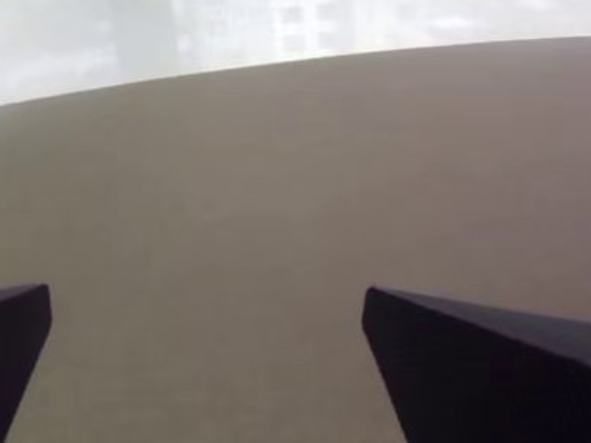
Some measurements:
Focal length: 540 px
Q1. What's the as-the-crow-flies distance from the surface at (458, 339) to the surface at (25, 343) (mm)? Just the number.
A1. 77

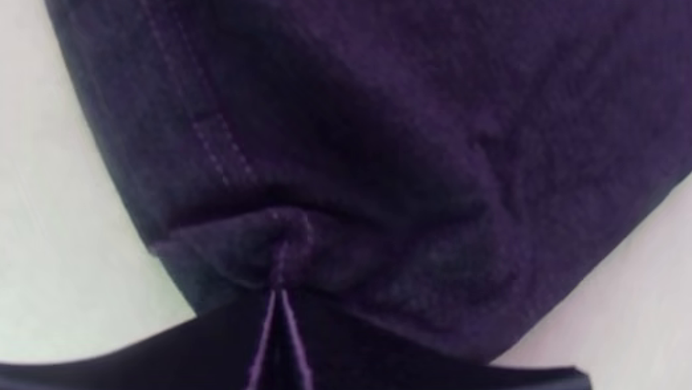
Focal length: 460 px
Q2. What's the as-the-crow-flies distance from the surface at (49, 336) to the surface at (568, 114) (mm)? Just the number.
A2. 174

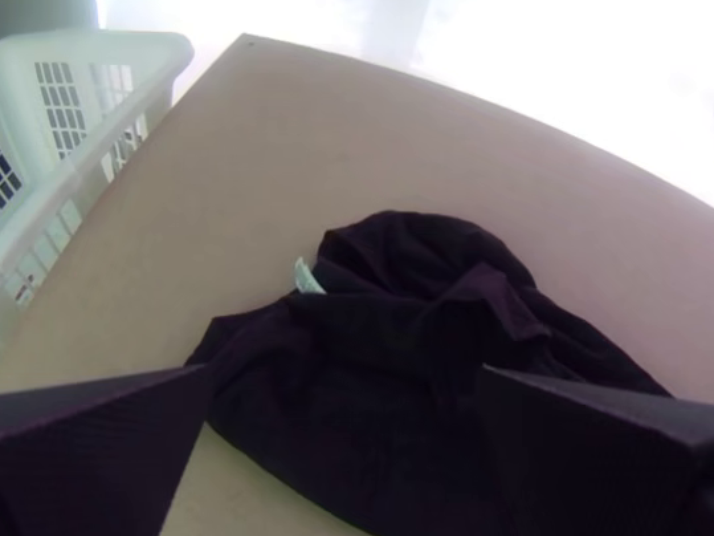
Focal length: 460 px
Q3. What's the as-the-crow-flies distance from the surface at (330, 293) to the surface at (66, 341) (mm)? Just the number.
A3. 189

